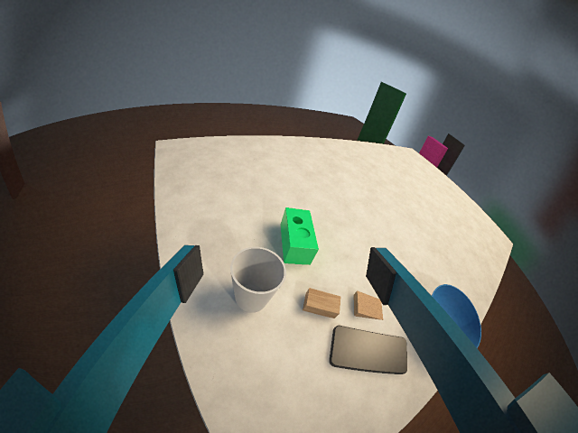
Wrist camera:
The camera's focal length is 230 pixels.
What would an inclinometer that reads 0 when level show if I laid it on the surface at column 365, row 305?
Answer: 14°.
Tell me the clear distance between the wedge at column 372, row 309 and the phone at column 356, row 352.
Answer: 29 mm.
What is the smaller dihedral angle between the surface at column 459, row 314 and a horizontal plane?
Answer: 47°.
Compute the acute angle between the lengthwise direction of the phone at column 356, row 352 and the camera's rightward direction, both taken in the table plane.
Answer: 12°.
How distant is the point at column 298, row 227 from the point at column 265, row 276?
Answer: 127 mm.
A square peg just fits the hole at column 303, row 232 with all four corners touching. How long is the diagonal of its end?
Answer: 27 mm.
